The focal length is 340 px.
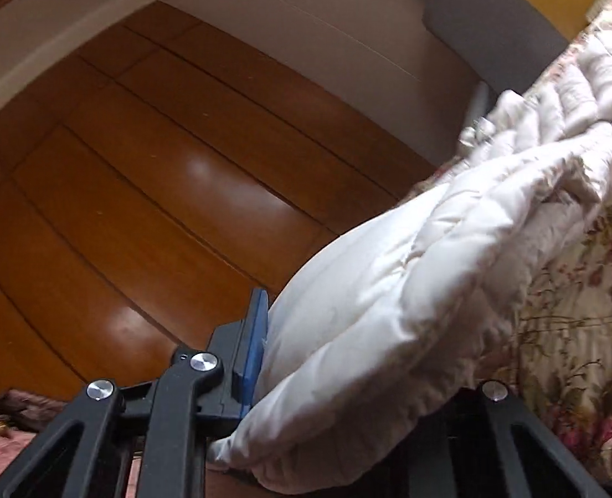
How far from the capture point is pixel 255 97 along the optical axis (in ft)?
5.70

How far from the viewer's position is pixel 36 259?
1162 millimetres

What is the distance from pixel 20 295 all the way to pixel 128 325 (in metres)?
0.55

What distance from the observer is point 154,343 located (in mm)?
1219

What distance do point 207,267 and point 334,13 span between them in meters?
1.39

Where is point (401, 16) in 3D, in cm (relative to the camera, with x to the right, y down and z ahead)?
(45.8, -105.6, 126.3)

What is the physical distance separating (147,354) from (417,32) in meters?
1.82

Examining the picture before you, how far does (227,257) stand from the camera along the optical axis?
141.8 centimetres

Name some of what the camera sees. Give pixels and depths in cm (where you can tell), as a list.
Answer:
- wooden ceiling panel (182, 178): 148.1 cm
- jacket (431, 244)

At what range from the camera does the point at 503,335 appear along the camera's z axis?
7.2 centimetres

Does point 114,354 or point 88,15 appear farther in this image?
point 88,15

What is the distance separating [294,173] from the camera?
1.64 metres

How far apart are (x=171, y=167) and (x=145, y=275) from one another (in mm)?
533

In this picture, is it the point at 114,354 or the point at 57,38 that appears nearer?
the point at 114,354

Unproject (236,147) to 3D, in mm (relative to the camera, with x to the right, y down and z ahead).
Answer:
(-344, -500, 1605)

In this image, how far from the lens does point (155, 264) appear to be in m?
1.32

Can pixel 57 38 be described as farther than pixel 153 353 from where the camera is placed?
Yes

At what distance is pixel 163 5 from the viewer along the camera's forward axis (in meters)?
1.86
